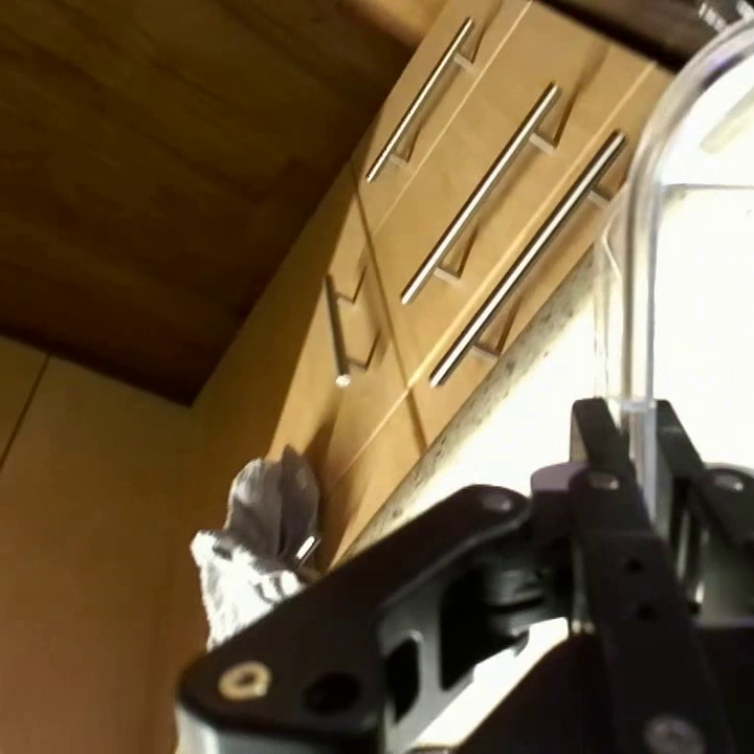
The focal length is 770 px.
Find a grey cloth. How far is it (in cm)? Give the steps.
Location: (249, 556)
Edge pixels: (208, 621), (311, 469)
Size in the image = √((311 - 208)² + (621 - 469)²) = 184 px
True size ≈ 13.9 cm
Depth = focal length × true size / size in the image = 770 × 13.9 / 184 = 58.2 cm
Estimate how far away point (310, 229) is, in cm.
107.2
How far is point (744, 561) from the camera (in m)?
0.11
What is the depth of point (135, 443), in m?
1.13
